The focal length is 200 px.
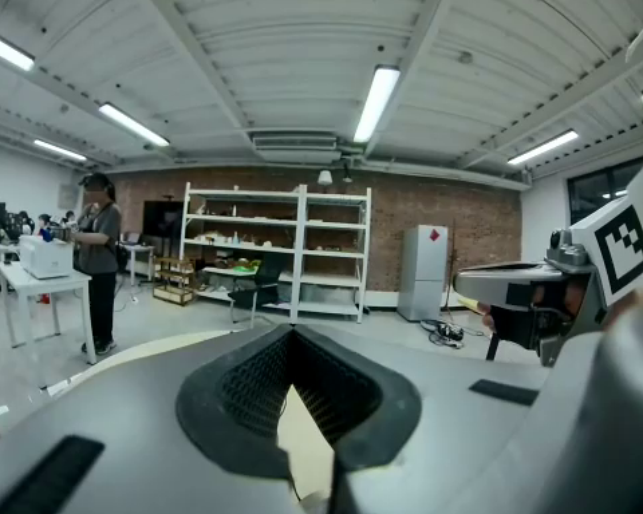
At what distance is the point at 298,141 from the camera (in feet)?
8.734

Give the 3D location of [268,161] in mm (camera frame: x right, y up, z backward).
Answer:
(-928, 1726, -3292)

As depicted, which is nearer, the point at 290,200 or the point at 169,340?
the point at 169,340

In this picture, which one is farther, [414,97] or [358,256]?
[358,256]

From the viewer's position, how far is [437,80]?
4.940 ft

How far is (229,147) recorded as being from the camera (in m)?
3.147

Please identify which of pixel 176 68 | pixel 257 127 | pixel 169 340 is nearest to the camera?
pixel 169 340

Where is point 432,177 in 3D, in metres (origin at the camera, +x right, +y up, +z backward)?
(2.132, 1.432, -3.489)

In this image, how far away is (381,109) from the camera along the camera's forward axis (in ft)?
5.305

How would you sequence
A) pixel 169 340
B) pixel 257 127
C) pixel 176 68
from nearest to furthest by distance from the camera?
pixel 169 340 < pixel 176 68 < pixel 257 127

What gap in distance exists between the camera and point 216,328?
219.0 centimetres

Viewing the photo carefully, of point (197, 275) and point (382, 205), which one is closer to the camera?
point (197, 275)

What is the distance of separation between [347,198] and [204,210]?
96.06 inches

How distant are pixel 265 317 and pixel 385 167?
2996 mm

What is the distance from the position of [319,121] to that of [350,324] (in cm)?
290.8

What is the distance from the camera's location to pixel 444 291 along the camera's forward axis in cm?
351.6

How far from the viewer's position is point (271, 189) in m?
3.393

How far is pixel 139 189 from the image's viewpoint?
3234 mm

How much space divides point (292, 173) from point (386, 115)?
1.918m

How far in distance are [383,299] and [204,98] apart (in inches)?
160.98

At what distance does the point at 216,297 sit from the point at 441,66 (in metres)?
4.007

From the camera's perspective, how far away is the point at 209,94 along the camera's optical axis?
5.505ft

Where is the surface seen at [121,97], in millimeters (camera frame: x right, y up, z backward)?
(-2444, 1941, -1273)
